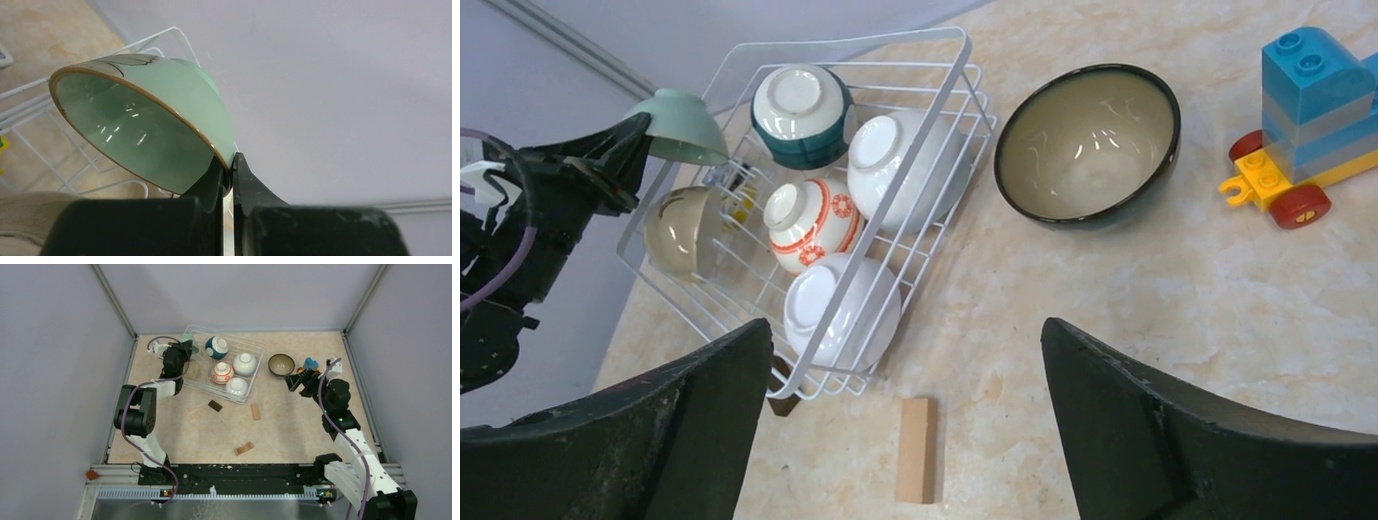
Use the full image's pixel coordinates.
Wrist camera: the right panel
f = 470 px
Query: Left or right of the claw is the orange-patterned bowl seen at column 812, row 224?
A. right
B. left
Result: B
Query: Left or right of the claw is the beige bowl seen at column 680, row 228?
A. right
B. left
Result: B
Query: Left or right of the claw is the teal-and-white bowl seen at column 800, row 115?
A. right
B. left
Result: B
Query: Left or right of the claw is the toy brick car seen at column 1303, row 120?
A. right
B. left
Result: A
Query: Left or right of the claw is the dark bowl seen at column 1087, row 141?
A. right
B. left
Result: A
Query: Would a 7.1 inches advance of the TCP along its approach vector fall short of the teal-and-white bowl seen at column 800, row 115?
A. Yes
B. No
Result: A
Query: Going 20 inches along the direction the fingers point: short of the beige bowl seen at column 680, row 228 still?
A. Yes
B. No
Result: B
